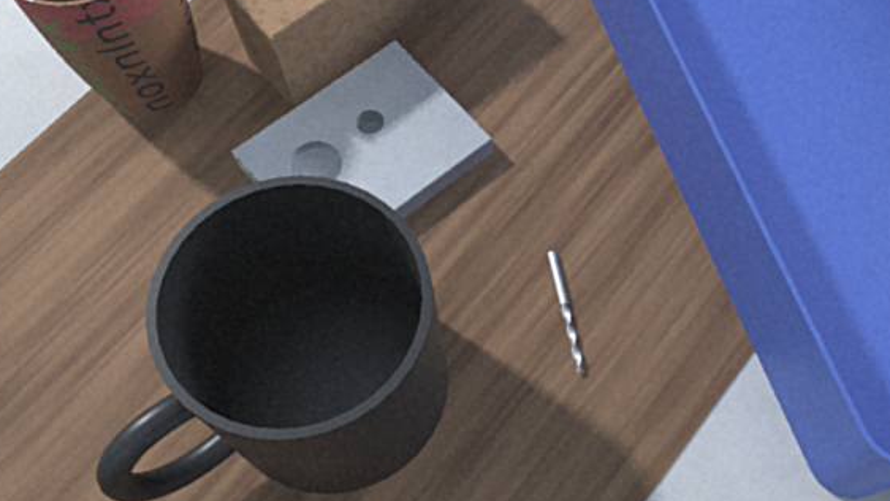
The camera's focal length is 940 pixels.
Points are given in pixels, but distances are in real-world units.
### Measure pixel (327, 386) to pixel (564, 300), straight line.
3.8 inches

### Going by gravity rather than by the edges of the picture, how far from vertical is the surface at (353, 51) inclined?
0°

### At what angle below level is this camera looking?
64°

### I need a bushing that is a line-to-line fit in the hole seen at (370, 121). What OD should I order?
0.5 inches

